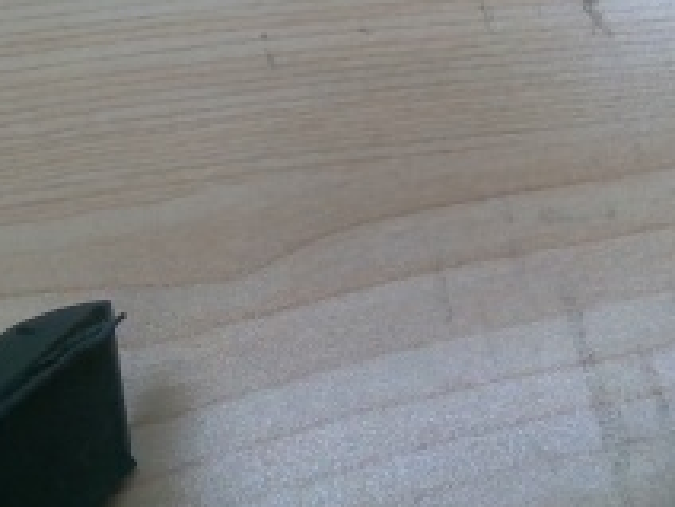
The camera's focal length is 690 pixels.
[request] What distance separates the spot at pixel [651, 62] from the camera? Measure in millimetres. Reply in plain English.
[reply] It's about 130 millimetres away.
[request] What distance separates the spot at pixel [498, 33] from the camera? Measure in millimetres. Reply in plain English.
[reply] It's about 135 millimetres away.
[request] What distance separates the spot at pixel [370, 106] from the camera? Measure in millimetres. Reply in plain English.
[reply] It's about 129 millimetres away.
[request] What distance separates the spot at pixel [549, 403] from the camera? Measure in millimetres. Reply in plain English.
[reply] It's about 100 millimetres away.
